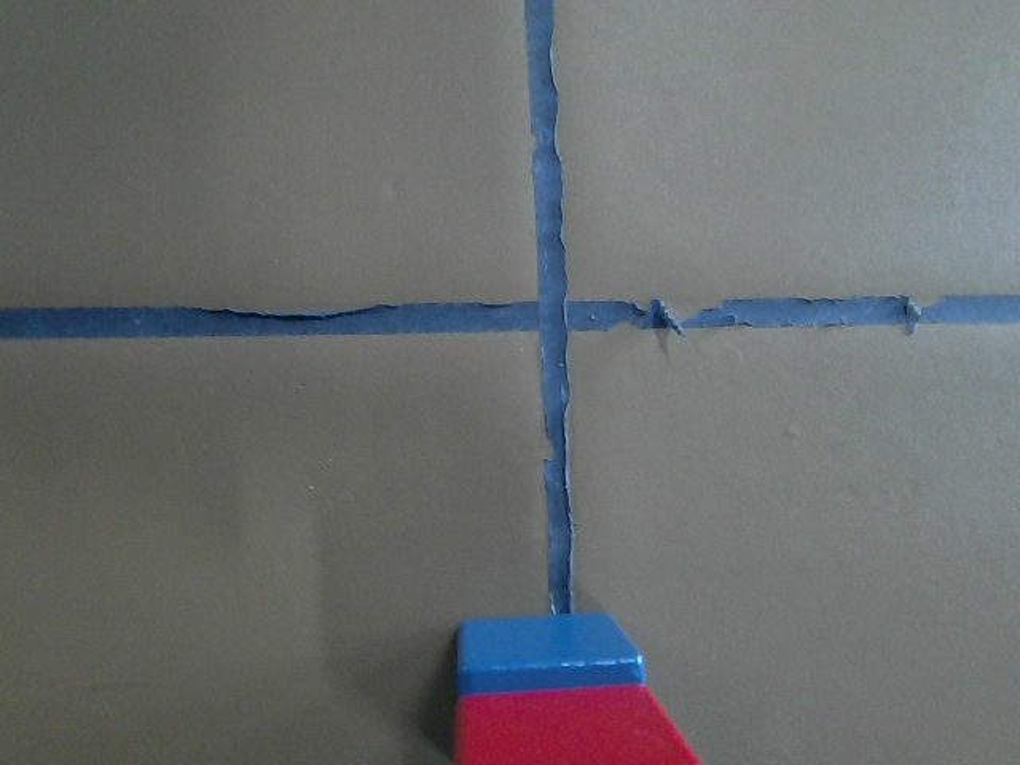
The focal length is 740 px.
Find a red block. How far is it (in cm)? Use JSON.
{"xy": [582, 725], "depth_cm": 17.4}
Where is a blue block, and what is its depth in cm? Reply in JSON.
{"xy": [515, 654], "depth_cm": 20.4}
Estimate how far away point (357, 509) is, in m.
0.242
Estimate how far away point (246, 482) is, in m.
0.240
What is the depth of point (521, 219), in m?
0.252
